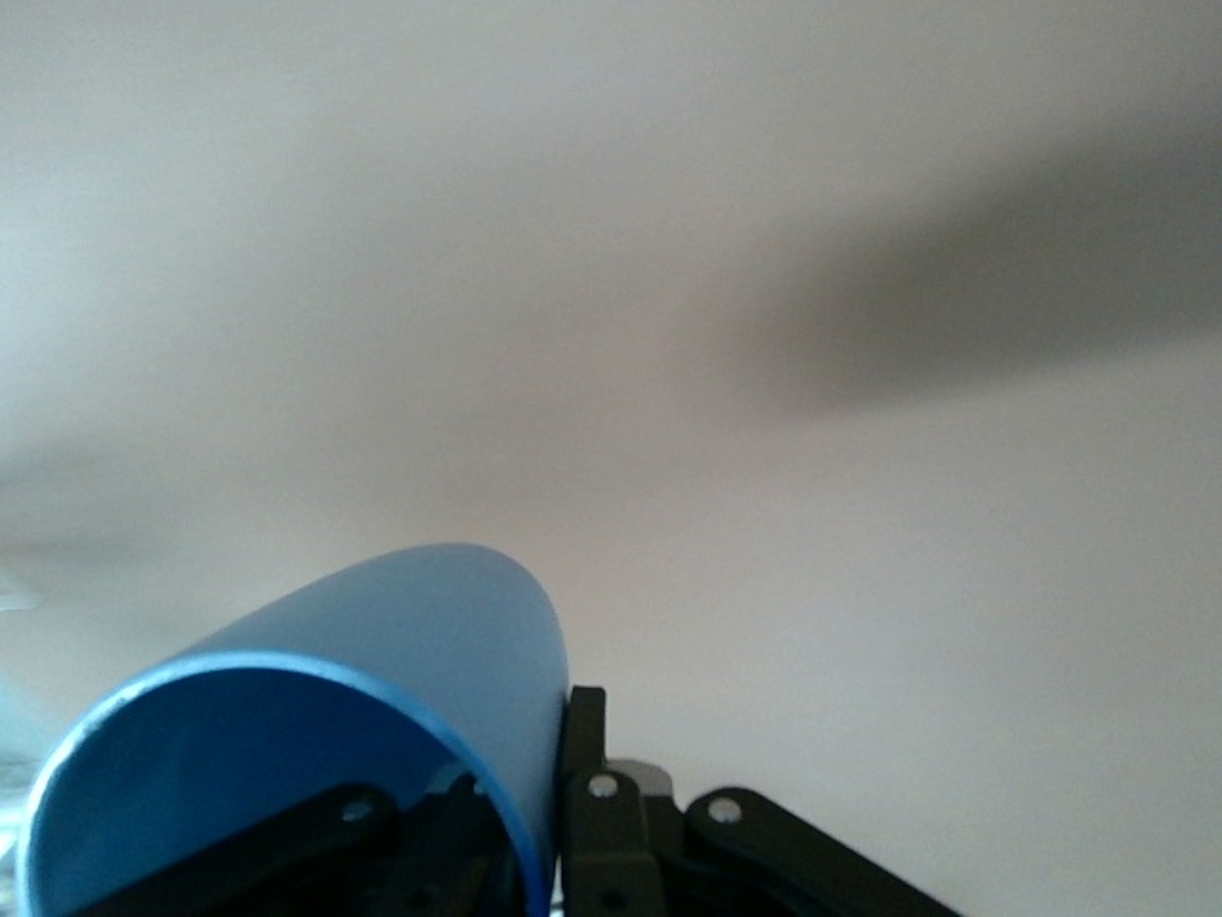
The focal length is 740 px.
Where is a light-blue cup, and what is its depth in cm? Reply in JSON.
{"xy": [409, 667], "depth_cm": 10.6}
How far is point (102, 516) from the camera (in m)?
0.630
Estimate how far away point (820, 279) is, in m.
0.303
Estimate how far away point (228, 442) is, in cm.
51.1
